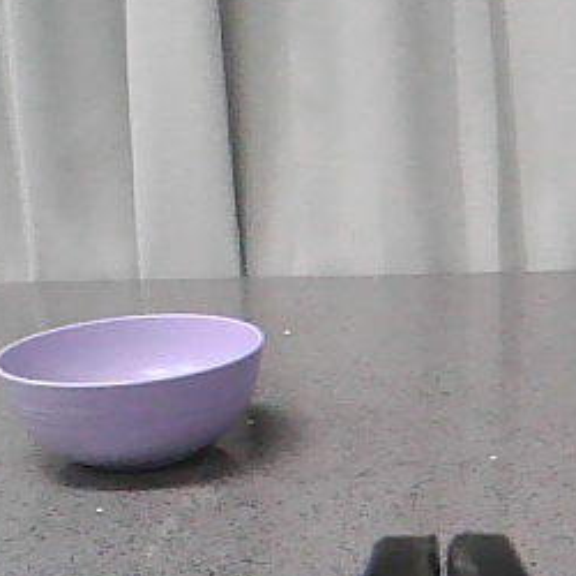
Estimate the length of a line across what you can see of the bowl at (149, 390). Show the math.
True size: about 11.3 cm
Opposite edges: (13, 402), (254, 382)
Size in pixels = sqrt((254 - 13)^2 + (402 - 382)^2) = 242 px
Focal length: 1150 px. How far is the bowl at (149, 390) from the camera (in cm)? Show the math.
Distance from the camera = focal length * true size / size in pixels = 1150 * 11.3 / 242 = 53.7 cm
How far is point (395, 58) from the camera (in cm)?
100.5
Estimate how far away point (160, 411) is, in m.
0.539
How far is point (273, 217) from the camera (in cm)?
104.8
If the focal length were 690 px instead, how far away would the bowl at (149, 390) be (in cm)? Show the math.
Distance from the camera = focal length * true size / size in pixels = 690 * 11.3 / 242 = 32.2 cm
